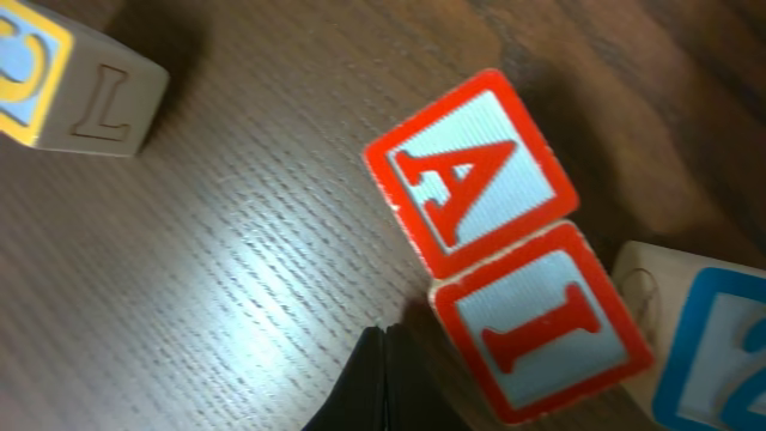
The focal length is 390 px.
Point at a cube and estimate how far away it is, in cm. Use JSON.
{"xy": [80, 85], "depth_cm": 9.3}
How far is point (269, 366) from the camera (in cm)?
11.5
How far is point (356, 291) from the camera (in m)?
0.108
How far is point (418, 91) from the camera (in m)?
0.101
